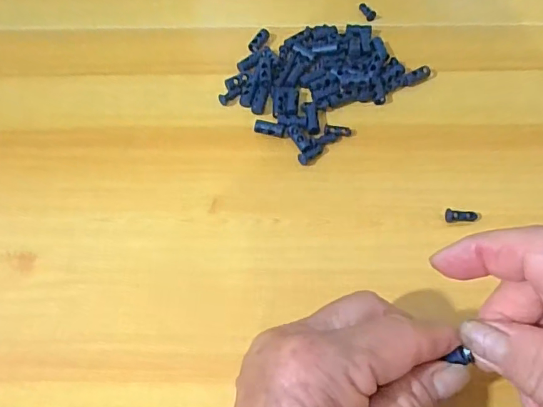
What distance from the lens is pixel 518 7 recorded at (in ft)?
1.18

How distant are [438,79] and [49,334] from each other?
275 mm

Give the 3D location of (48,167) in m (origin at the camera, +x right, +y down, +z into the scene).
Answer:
(-0.135, -0.022, 0.295)

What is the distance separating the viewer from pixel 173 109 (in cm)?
31.2

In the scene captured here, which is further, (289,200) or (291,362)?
(289,200)

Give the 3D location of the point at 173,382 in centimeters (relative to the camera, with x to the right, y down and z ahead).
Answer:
(-4.5, 8.3, 22.6)

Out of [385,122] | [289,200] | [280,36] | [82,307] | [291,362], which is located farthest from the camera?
[280,36]

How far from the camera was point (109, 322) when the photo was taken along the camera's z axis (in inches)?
9.55

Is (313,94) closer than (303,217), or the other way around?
(303,217)

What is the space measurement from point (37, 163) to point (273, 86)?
15.3 cm

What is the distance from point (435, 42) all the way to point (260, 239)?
19.5 cm

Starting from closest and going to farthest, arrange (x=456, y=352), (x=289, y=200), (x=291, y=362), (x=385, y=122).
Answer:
(x=291, y=362) < (x=456, y=352) < (x=289, y=200) < (x=385, y=122)

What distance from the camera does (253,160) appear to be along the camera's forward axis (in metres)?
0.29

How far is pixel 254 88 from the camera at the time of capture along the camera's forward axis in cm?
31.2

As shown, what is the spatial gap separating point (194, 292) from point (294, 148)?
0.10 meters

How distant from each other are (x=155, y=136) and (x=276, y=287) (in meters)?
0.12

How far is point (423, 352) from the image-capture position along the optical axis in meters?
0.18

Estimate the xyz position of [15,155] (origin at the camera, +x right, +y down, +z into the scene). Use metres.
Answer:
(-0.156, -0.029, 0.297)

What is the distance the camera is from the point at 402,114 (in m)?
0.31

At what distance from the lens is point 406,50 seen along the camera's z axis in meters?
0.34

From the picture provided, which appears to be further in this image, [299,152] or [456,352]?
[299,152]

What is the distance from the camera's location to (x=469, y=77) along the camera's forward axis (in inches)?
12.64

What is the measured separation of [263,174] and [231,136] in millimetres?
34
